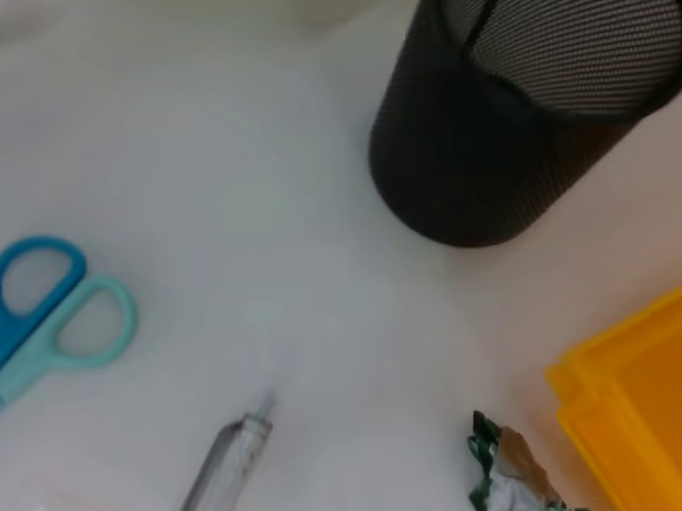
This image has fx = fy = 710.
What's the camera depth reading for pixel x=296, y=232?
27.8 centimeters
Find the real distance, not the image one, between pixel x=296, y=232 and pixel x=112, y=106.
8.7 centimeters
Range to pixel x=127, y=111?
28.5 centimeters
How far does the camera sit from pixel x=112, y=106?
28.4 centimeters
Let me know the depth of pixel x=355, y=316.
27.0 centimeters
From the viewpoint of this shot, is pixel x=643, y=34 under 10 centimeters away? Write 1 for yes and 0 for no.
0
Checking: how far is pixel x=237, y=104 from my camera right now?
29.3 centimeters
Work out how far pixel x=368, y=440 is from the camera's viewpoint.
25.6 centimeters
